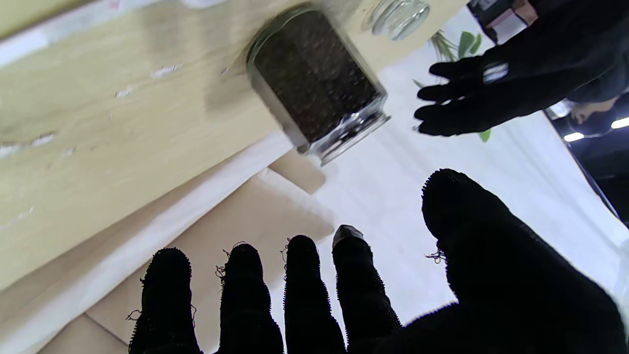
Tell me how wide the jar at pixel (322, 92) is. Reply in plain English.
The span of the jar at pixel (322, 92) from edge to edge is 10.6 cm.

